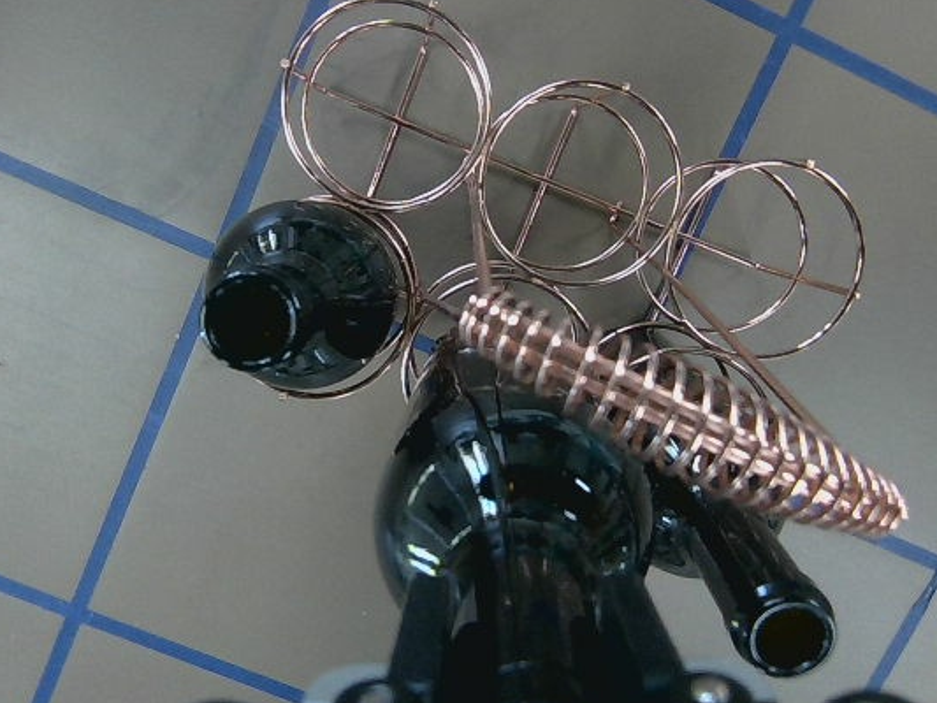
The coiled top bar sits toward which compass direction, east or west, if this photo was taken with the camera level and looking south? Answer: West.
Turn this picture upside down. Is the held wine then on the right or left of the coiled top bar? Answer: Right.
